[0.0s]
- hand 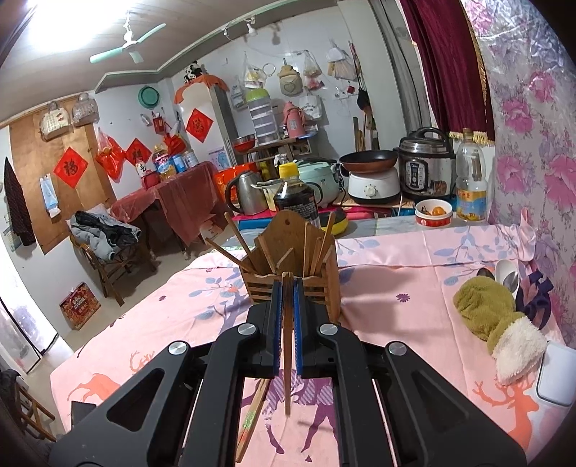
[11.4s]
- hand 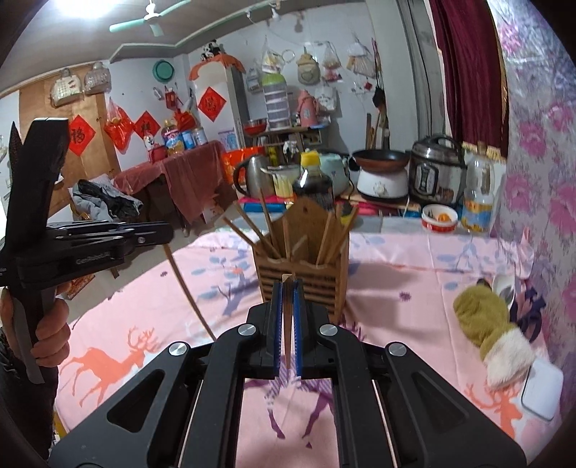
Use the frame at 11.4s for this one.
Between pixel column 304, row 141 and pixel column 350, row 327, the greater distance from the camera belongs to pixel column 304, row 141.
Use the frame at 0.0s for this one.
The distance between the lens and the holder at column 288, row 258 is 1 foot.
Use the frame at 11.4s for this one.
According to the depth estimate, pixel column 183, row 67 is 7 feet from the camera.
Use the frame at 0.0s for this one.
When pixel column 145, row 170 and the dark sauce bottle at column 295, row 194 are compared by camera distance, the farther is pixel column 145, row 170.
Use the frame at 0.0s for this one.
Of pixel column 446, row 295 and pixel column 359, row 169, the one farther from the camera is pixel column 359, row 169.
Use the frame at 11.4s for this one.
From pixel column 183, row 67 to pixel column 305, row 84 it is 6 feet.
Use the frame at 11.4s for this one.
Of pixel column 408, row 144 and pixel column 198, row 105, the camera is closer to pixel column 408, row 144.
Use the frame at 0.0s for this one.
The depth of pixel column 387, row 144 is 6 feet.
